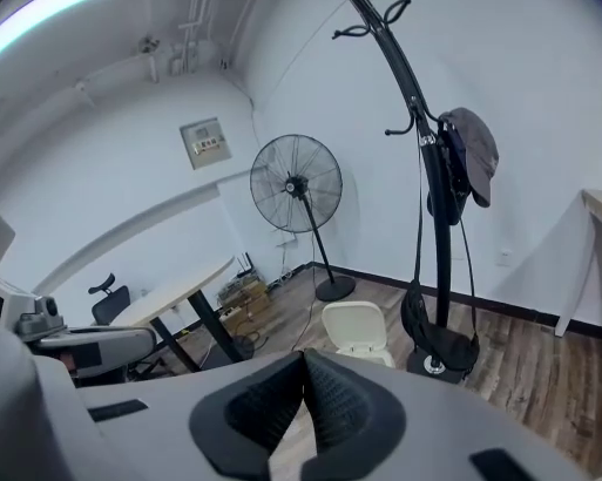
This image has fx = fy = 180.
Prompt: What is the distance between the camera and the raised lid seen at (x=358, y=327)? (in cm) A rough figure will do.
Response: 52 cm.

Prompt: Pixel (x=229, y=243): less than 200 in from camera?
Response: Yes.

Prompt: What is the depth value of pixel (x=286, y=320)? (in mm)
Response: 1577 mm.

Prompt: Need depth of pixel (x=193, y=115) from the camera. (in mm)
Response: 1779 mm.

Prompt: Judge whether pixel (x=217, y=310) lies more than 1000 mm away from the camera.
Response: Yes.

